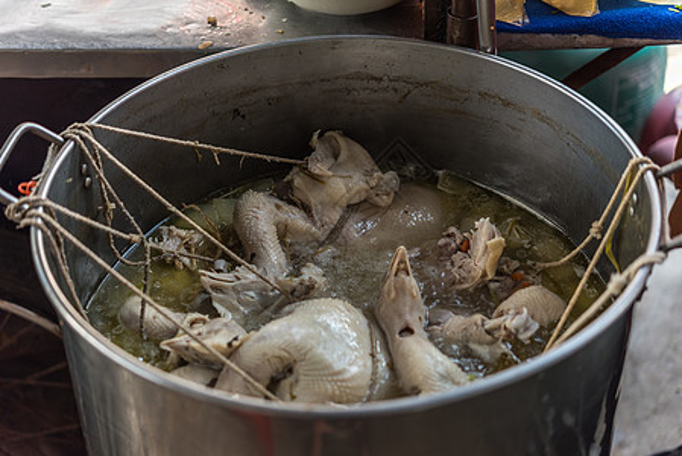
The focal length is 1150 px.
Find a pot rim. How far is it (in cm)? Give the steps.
Location: (359, 409)
Edge pixels: (49, 295), (655, 250)
Span in the image = sqrt((655 - 49)^2 + (295 - 250)^2) = 608 px
True span: about 44.0 cm
Depth = focal length * true span / span in the image = 1150 * 44.0 / 608 = 83.2 cm
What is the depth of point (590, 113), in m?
1.091
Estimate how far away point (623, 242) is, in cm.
104.9
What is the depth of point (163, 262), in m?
1.161
